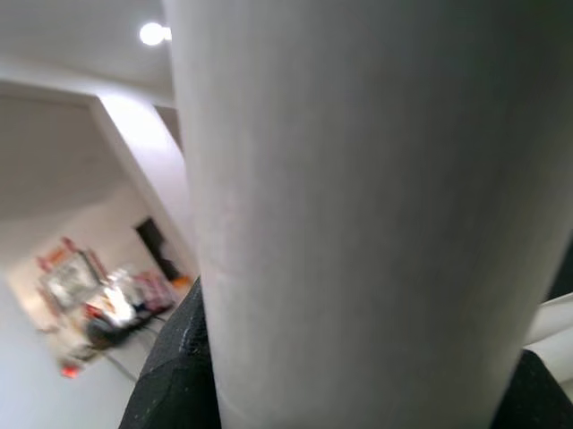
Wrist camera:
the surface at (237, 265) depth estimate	55 millimetres.
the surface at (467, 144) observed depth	43 millimetres.
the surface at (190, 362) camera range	61 millimetres.
